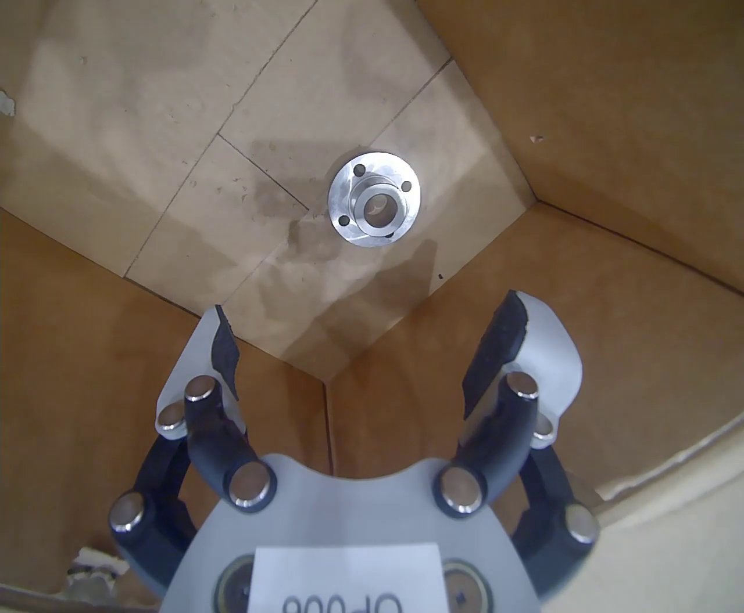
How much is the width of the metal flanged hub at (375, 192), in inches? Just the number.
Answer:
2.2
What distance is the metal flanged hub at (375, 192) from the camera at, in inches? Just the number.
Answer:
6.2
